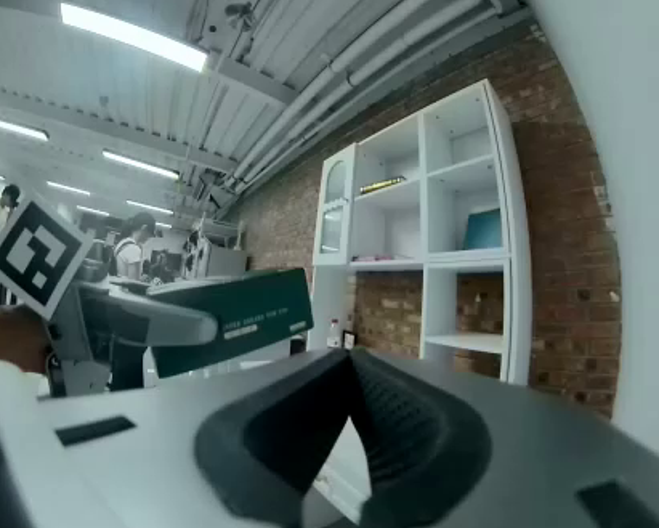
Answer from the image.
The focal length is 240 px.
Which is nearest the camera out of point (379, 145) and the pack near (234, 318)? pack near (234, 318)
How far off is the pack near (234, 318) from point (159, 215) in cm? Digits only. 572.7
Work out how far point (270, 42) is from the camera's viewpoint. Report lengths in cm. Digits only. 143.7
In this picture, how far from the camera is point (518, 211) in cm? Digits only. 62.6
Depth of point (331, 228) from the viewer in cm? Digits only. 126.2
Does point (260, 225) appear closer to the camera than point (331, 10) in this picture? nope
